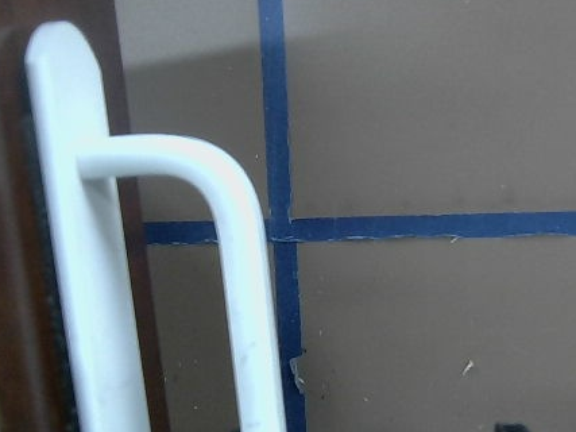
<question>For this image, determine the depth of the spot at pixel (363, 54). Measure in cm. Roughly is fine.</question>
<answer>24 centimeters</answer>
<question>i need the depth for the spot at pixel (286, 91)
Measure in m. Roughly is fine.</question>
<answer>0.25 meters</answer>
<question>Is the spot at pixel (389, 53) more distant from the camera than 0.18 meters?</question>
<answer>Yes</answer>
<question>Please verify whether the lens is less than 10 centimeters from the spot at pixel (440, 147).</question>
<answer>No</answer>
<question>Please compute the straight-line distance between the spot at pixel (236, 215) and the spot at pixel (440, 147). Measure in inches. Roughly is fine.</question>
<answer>6 inches</answer>
